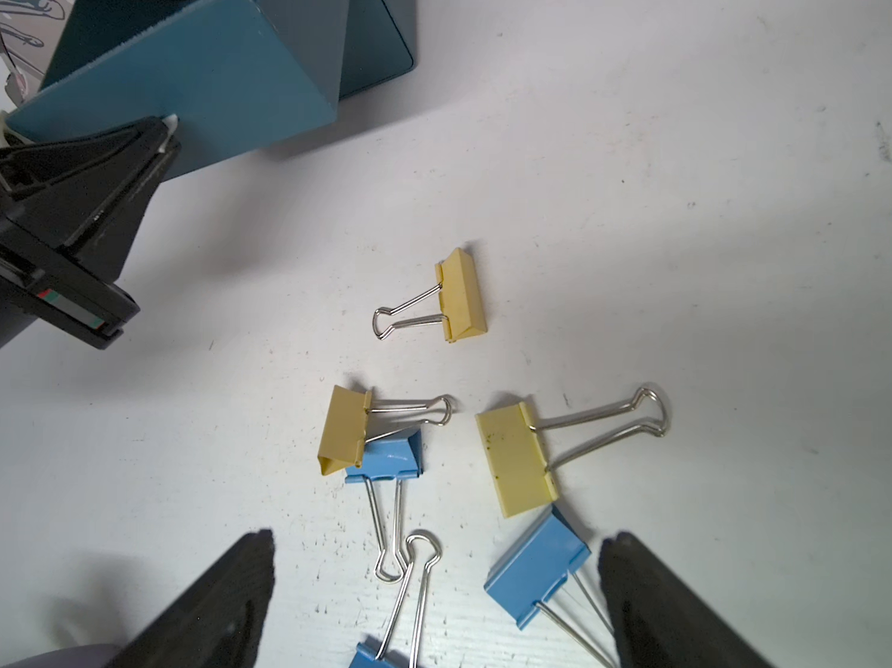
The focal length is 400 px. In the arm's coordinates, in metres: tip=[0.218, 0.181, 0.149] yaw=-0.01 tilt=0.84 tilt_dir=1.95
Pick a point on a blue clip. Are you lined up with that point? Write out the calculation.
Blue clip: pixel (548, 554)
Spot straight below the gripper: (532, 500)
Error right in the picture ~ 0.006 m
Error up in the picture ~ -0.023 m
Picture right, in the arm's axes = (cos(yaw), sin(yaw)) = (cos(-0.01), sin(-0.01)) = (1.000, -0.010)
Picture up, in the arm's axes = (-sin(yaw), cos(yaw)) = (0.010, 1.000)
Move = error right * picture right + error up * picture up = 0.006 * (1.000, -0.010) + (-0.023) * (0.010, 1.000) = (0.006, -0.023) m
Goal = tip + move = (0.218, 0.181) + (0.006, -0.023) = (0.224, 0.158) m
Distance to move = sqrt(0.006**2 + (-0.023)**2) = 0.024 m
Lined up (within 0.02 m)? 0.024 >= 0.02, so no
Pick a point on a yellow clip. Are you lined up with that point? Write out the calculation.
Yellow clip: pixel (457, 283)
Spot straight below the gripper: (532, 500)
Error right in the picture ~ -0.039 m
Error up in the picture ~ 0.118 m
Picture right, in the arm's axes = (cos(yaw), sin(yaw)) = (cos(-0.01), sin(-0.01)) = (1.000, -0.010)
Picture up, in the arm's axes = (-sin(yaw), cos(yaw)) = (0.010, 1.000)
Move = error right * picture right + error up * picture up = -0.039 * (1.000, -0.010) + 0.118 * (0.010, 1.000) = (-0.038, 0.118) m
Goal = tip + move = (0.218, 0.181) + (-0.038, 0.118) = (0.180, 0.299) m
Distance to move = sqrt((-0.038)**2 + 0.118**2) = 0.124 m
Lined up (within 0.02 m)? 0.124 >= 0.02, so no
